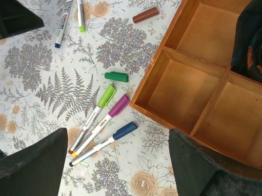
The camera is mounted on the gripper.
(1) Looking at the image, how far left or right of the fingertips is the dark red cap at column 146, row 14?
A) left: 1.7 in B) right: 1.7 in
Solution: B
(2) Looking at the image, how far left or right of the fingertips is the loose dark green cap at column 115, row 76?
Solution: Left: 0.2 in
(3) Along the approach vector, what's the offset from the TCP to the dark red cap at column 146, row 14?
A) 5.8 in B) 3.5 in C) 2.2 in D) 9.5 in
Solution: D
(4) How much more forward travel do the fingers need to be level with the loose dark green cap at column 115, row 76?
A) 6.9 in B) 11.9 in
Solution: A
